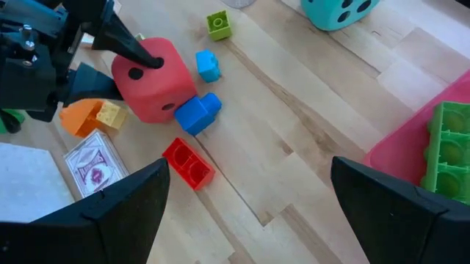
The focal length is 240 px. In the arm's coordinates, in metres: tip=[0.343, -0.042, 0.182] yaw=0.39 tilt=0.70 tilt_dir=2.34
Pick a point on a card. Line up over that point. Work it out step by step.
Card: at (94, 166)
Where the gripper would land: (290, 188)
Error right in the picture ≈ -0.267 m
Error up in the picture ≈ 0.033 m
Picture right, in the arm's axes = (cos(yaw), sin(yaw)) = (cos(0.39), sin(0.39)) = (0.925, 0.380)
Picture up, in the arm's axes = (-sin(yaw), cos(yaw)) = (-0.380, 0.925)
Move = error right * picture right + error up * picture up = -0.267 * (0.925, 0.380) + 0.033 * (-0.380, 0.925) = (-0.260, -0.071) m
Target = tip + move = (0.343, -0.042) + (-0.260, -0.071) = (0.083, -0.113) m
Distance to move = sqrt((-0.260)^2 + (-0.071)^2) = 0.270 m
Lined up to begin with (within 0.02 m)? 0.270 >= 0.02, so no
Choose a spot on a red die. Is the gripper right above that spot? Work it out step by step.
Red die: at (153, 79)
Where the gripper would land: (290, 188)
Error right in the picture ≈ -0.140 m
Error up in the picture ≈ 0.121 m
Picture right, in the arm's axes = (cos(yaw), sin(yaw)) = (cos(0.39), sin(0.39)) = (0.925, 0.380)
Picture up, in the arm's axes = (-sin(yaw), cos(yaw)) = (-0.380, 0.925)
Move = error right * picture right + error up * picture up = -0.140 * (0.925, 0.380) + 0.121 * (-0.380, 0.925) = (-0.175, 0.059) m
Target = tip + move = (0.343, -0.042) + (-0.175, 0.059) = (0.168, 0.017) m
Distance to move = sqrt((-0.175)^2 + 0.059^2) = 0.185 m
Lined up (within 0.02 m)? 0.185 >= 0.02, so no
